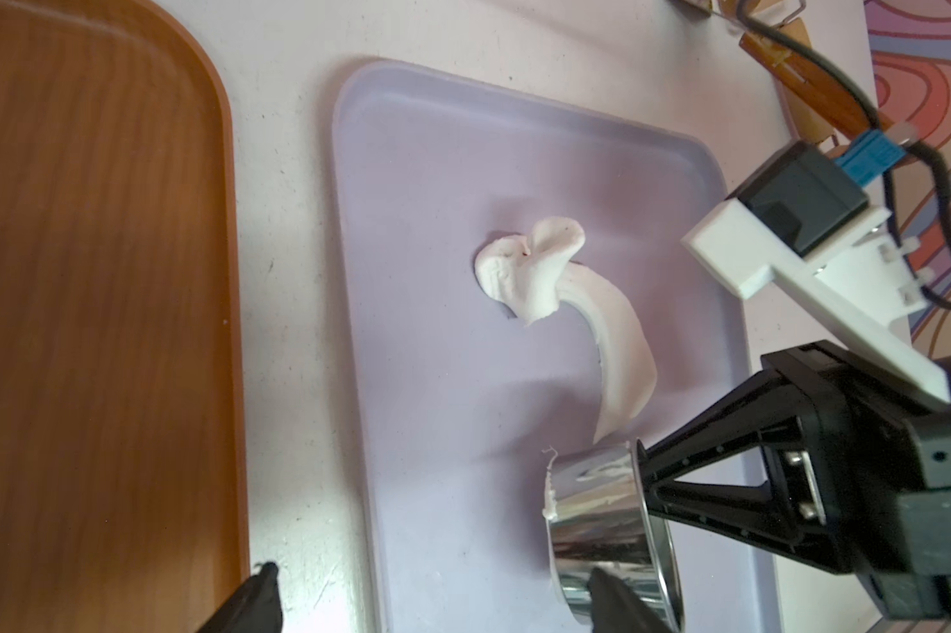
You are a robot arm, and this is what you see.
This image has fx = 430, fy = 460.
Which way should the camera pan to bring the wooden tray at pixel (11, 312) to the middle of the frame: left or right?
Left.

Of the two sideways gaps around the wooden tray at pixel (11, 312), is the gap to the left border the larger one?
No.

